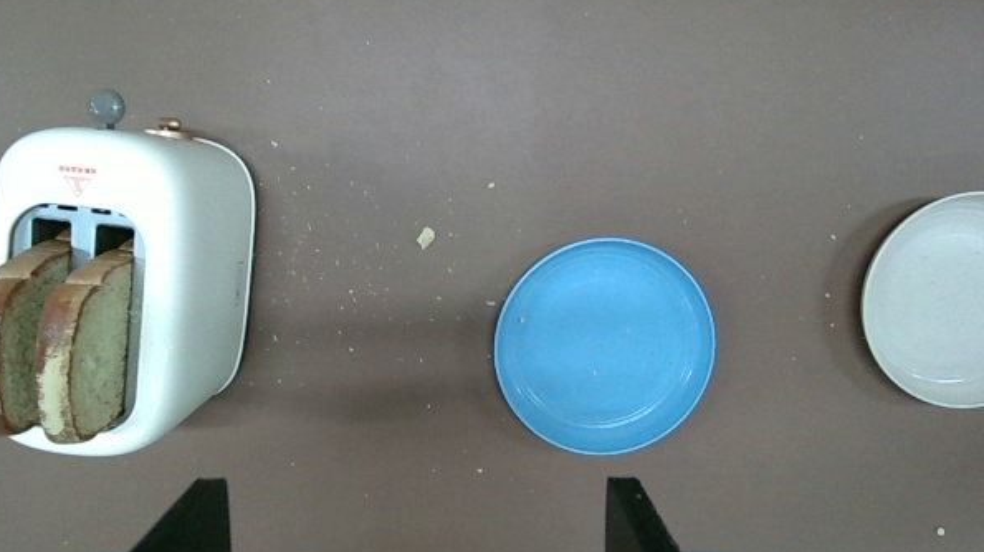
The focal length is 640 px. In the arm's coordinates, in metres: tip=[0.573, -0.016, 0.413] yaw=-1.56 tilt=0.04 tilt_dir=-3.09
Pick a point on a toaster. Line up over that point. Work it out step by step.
Toaster: at (166, 189)
Going straight down, the gripper lands at: (448, 257)
Gap right in the image ≈ -0.180 m
Gap up in the image ≈ 0.072 m
Image right, in the arm's axes = (cos(yaw), sin(yaw)) = (cos(-1.56), sin(-1.56)) = (0.011, -1.000)
Image up, in the arm's axes = (-sin(yaw), cos(yaw)) = (1.000, 0.011)
Move = gap right · image right + gap up · image up = -0.180 · (0.011, -1.000) + 0.072 · (1.000, 0.011) = (0.070, 0.181) m
Goal = tip + move = (0.573, -0.016) + (0.070, 0.181) = (0.643, 0.165) m
Length of the move = √(0.070² + 0.181²) = 0.194 m
Lined up before the move (within 0.02 m)? 0.194 ≥ 0.02, so no
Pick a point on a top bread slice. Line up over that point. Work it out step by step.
Top bread slice: at (4, 304)
Going straight down, the gripper lands at: (448, 257)
Gap right in the image ≈ -0.244 m
Gap up in the image ≈ 0.011 m, after correcting for the viewing angle (in raw pixels, the point is below the landing spot)
Image right, in the arm's axes = (cos(yaw), sin(yaw)) = (cos(-1.56), sin(-1.56)) = (0.011, -1.000)
Image up, in the arm's axes = (-sin(yaw), cos(yaw)) = (1.000, 0.011)
Move = gap right · image right + gap up · image up = -0.244 · (0.011, -1.000) + 0.011 · (1.000, 0.011) = (0.008, 0.244) m
Goal = tip + move = (0.573, -0.016) + (0.008, 0.244) = (0.581, 0.228) m
Length of the move = √(0.008² + 0.244²) = 0.244 m
Lined up before the move (within 0.02 m)? 0.244 ≥ 0.02, so no
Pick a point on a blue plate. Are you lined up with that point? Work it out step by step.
Blue plate: at (607, 329)
Going straight down, the gripper lands at: (448, 257)
Gap right in the image ≈ 0.144 m
Gap up in the image ≈ -0.069 m
Image right, in the arm's axes = (cos(yaw), sin(yaw)) = (cos(-1.56), sin(-1.56)) = (0.011, -1.000)
Image up, in the arm's axes = (-sin(yaw), cos(yaw)) = (1.000, 0.011)
Move = gap right · image right + gap up · image up = 0.144 · (0.011, -1.000) + (-0.069) · (1.000, 0.011) = (-0.067, -0.145) m
Goal = tip + move = (0.573, -0.016) + (-0.067, -0.145) = (0.506, -0.161) m
Length of the move = √((-0.067)² + (-0.145)²) = 0.160 m
Lined up (within 0.02 m)? 0.160 ≥ 0.02, so no
